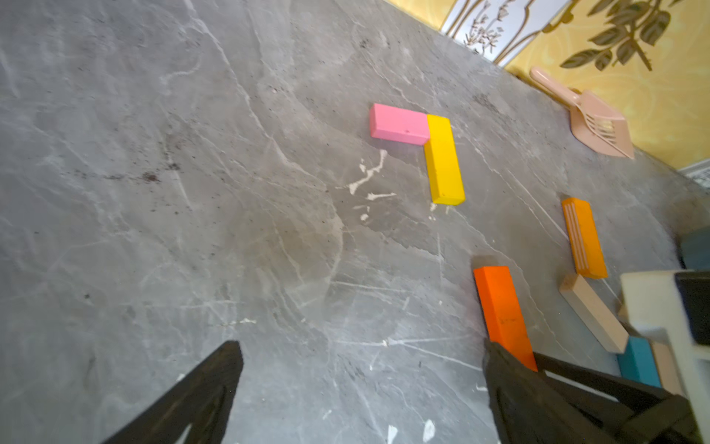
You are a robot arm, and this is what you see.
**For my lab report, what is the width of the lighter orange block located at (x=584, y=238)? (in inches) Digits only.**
1.3

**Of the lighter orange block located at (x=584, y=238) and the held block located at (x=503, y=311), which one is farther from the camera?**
lighter orange block

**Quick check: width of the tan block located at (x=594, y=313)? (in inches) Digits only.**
1.1

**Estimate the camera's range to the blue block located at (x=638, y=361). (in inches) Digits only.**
9.5

